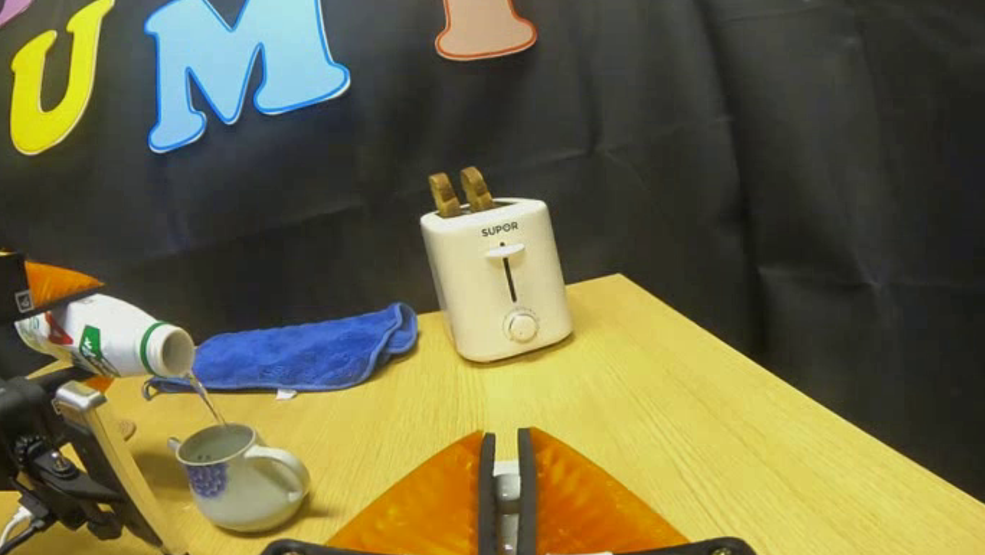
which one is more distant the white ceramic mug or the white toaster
white toaster
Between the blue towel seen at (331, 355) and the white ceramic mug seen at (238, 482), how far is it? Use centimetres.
27.7
